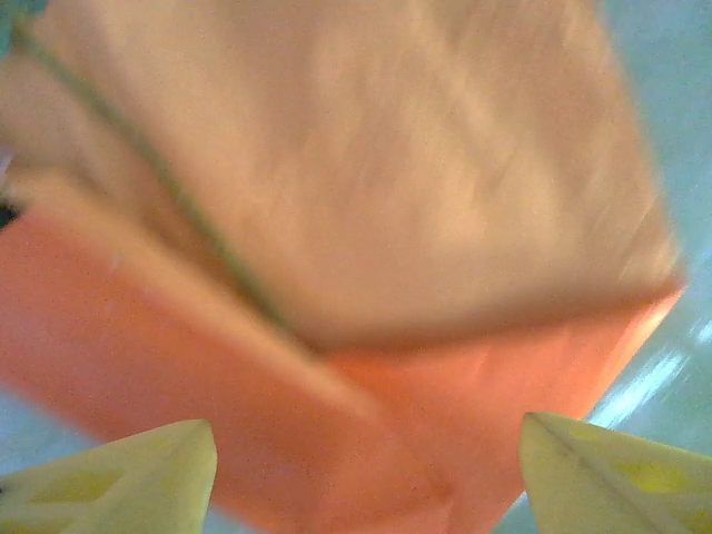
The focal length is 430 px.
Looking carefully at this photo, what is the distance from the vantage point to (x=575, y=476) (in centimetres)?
7.1

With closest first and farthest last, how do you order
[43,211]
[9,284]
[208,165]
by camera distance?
[208,165]
[43,211]
[9,284]

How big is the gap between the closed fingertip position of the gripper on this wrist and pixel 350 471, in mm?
213

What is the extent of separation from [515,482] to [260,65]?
0.900ft

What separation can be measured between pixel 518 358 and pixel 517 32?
0.154m

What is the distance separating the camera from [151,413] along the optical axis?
332mm

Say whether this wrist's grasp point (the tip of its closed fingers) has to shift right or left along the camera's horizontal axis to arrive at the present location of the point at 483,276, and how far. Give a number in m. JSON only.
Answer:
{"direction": "right", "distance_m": 0.063}

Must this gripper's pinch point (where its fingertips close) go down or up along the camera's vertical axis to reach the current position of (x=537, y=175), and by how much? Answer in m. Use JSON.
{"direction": "up", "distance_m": 0.080}

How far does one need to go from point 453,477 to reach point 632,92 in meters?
0.223

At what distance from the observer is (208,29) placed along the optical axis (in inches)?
9.50

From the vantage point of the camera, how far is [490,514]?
0.840 ft

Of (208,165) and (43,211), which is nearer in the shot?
(208,165)

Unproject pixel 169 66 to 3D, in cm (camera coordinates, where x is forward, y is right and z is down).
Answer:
(25.5, -11.3, -12.0)

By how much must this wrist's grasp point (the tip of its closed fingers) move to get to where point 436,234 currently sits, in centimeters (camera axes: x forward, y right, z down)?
(13.4, 3.9, -5.4)

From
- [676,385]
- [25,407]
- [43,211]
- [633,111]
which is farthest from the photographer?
[25,407]

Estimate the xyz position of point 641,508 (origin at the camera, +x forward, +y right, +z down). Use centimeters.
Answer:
(5.7, 3.7, 3.2)

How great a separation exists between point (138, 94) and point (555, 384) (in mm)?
292

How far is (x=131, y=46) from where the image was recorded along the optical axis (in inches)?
10.25

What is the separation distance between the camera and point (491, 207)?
0.215 metres

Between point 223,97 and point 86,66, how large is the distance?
105 mm

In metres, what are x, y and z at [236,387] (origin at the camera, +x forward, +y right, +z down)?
(0.298, -0.085, 0.083)

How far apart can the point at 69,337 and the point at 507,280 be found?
0.333 meters

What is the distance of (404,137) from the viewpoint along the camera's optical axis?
0.724 ft

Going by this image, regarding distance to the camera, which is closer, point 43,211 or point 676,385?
point 676,385

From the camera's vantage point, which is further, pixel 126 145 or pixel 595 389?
pixel 126 145

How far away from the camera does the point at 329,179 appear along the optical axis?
0.786ft

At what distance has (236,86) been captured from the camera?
0.244 metres
